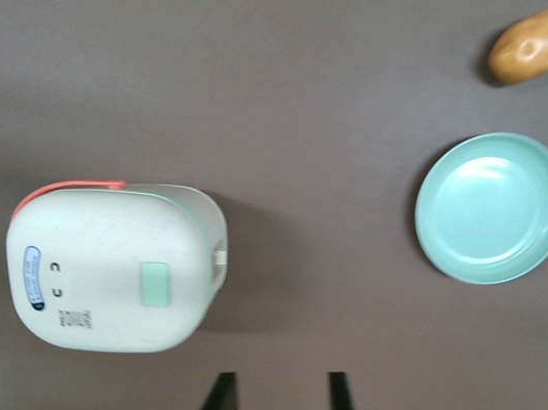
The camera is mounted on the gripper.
Input: Would panning the wrist camera slightly right bring the green plate seen at (494, 200) nearer the image centre?
Options: no | yes
Output: yes
Input: With a close-up lens at one fixed working distance, which of the button seen at (154, 274) or the green plate seen at (494, 200) would take more scanning to image completely?
Options: the button | the green plate
Output: the green plate
Input: Which is more likely to get stuck when fed through a small hole, the button seen at (154, 274) or the green plate seen at (494, 200)?
Options: the green plate | the button
Output: the green plate
